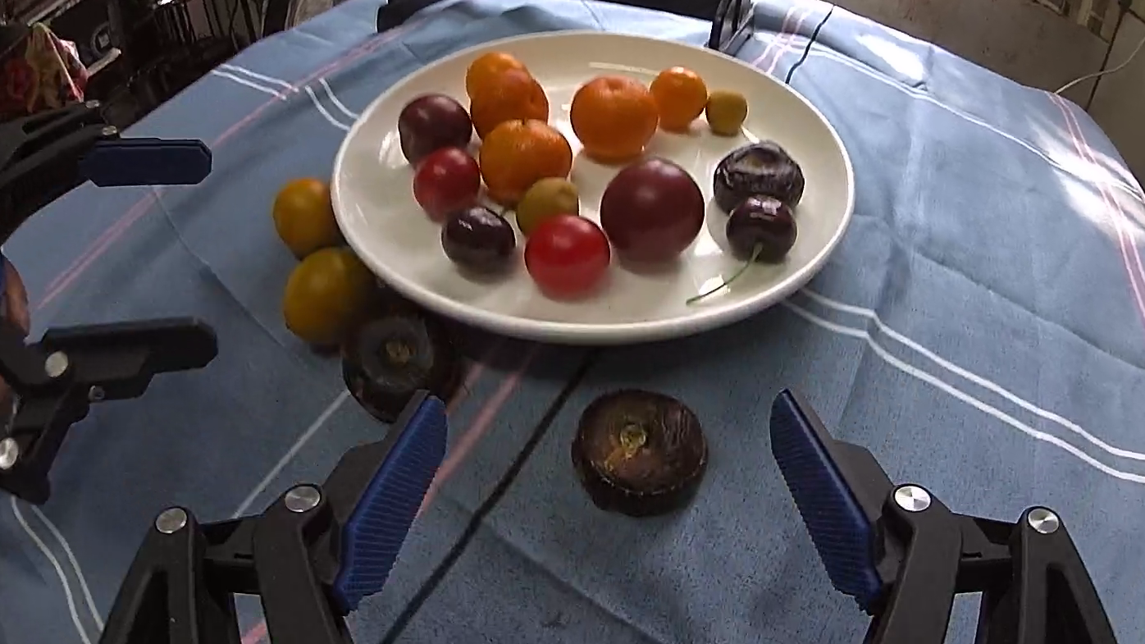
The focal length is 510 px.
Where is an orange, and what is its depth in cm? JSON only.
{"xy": [522, 150], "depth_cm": 21.5}
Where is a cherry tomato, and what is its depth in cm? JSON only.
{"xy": [567, 254], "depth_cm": 18.2}
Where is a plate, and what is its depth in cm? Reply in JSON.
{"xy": [659, 302], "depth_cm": 19.4}
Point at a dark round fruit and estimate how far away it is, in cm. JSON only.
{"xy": [754, 169], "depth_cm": 22.4}
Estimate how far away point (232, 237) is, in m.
0.223
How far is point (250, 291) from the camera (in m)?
0.198
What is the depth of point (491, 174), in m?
0.219
